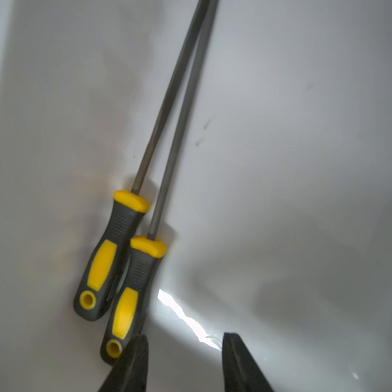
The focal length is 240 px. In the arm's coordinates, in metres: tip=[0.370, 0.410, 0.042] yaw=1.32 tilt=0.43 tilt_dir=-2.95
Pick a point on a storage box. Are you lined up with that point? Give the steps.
Storage box: pixel (339, 149)
Spot straight below the gripper: (202, 319)
Offset right in the image ≈ 0.057 m
Offset up in the image ≈ 0.076 m
Image right, in the arm's axes = (cos(yaw), sin(yaw)) = (cos(1.32), sin(1.32)) = (0.248, 0.969)
Image up, in the arm's axes = (-sin(yaw), cos(yaw)) = (-0.969, 0.248)
Move = offset right · image right + offset up · image up = 0.057 · (0.248, 0.969) + 0.076 · (-0.969, 0.248) = (-0.060, 0.074) m
Target = tip + move = (0.370, 0.410) + (-0.060, 0.074) = (0.310, 0.484) m
Length of the move = √((-0.060)² + 0.074²) = 0.095 m
Lined up (within 0.02 m)? 0.095 ≥ 0.02, so no
